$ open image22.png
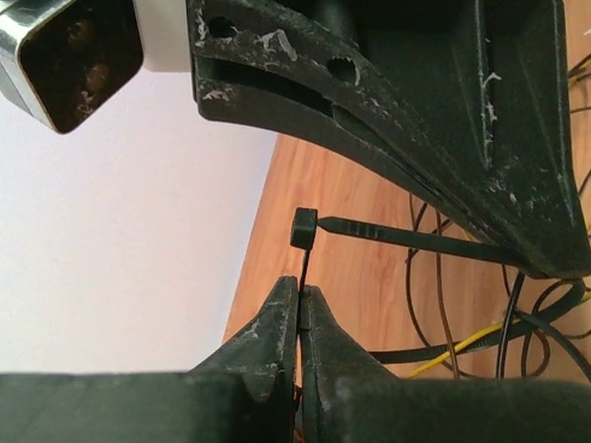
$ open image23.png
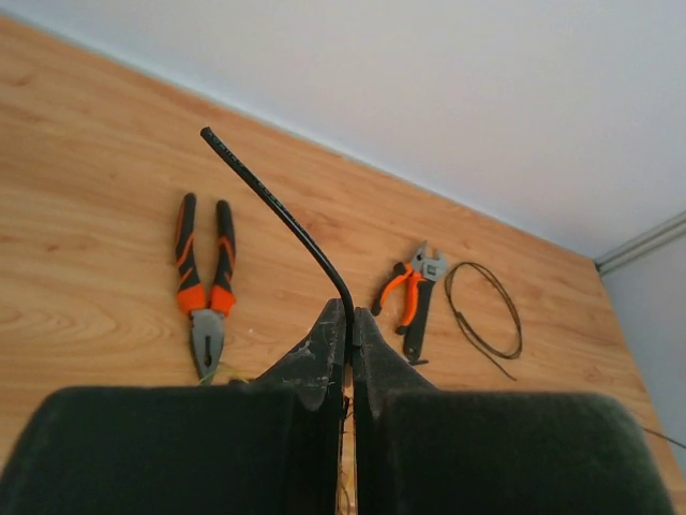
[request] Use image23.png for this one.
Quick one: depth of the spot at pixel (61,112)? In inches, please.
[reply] Estimated at 16.9 inches.
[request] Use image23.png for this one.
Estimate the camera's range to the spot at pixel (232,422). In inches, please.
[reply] 1.3 inches, roughly.
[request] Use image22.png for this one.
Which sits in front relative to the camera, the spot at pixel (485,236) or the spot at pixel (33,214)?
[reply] The spot at pixel (485,236) is nearer.
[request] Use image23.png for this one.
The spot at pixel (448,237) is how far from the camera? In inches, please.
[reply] About 26.5 inches.
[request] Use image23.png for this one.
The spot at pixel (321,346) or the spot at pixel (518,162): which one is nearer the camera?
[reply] The closer one is the spot at pixel (321,346).
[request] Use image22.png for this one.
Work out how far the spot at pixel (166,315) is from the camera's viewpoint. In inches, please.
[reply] Close to 25.1 inches.
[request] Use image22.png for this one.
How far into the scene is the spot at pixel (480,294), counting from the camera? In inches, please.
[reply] 11.3 inches from the camera.
